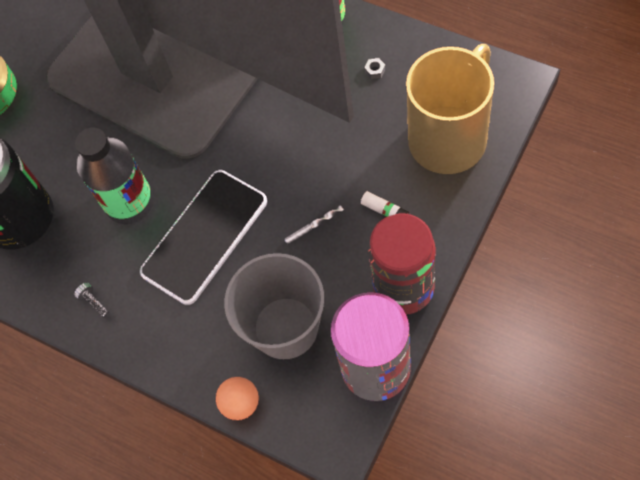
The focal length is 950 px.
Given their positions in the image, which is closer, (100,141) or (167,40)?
(100,141)

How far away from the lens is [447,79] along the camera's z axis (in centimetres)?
96.7

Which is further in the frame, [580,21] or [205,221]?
[580,21]

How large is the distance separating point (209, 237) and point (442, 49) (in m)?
0.301

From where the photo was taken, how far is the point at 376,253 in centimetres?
83.3

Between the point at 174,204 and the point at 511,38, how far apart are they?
4.015ft

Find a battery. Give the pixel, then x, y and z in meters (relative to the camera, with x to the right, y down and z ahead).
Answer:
(381, 205), at (0.063, -0.035, 0.963)

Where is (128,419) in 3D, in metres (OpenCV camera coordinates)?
(-0.356, 0.334, 1.758)

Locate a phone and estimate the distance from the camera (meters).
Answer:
[203, 237], 0.975 meters

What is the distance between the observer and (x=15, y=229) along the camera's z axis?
37.76 inches

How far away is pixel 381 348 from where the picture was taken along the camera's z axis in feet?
2.589

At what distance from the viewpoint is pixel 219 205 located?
988 millimetres

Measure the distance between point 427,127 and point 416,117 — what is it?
0.047 ft

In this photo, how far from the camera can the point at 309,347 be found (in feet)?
3.019

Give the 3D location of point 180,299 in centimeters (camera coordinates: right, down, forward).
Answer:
(-14.0, 6.0, 95.0)

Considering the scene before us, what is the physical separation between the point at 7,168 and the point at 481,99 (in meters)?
0.473

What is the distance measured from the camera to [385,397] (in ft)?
2.900

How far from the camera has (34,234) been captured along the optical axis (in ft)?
3.232

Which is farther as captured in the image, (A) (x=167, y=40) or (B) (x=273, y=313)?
(A) (x=167, y=40)
